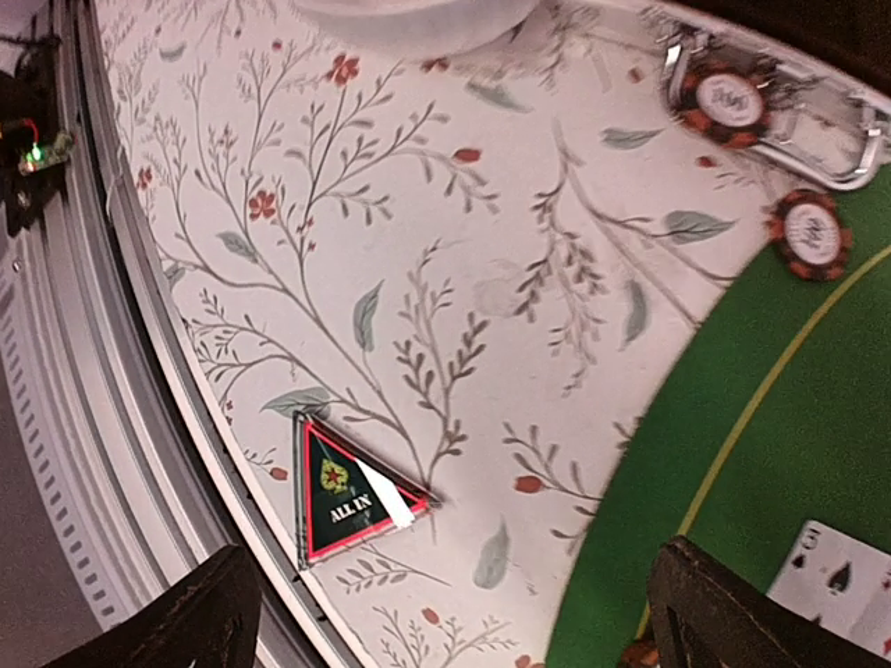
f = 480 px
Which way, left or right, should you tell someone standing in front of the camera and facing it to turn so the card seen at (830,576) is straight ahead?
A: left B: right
A
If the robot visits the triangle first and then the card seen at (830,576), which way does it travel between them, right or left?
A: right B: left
A
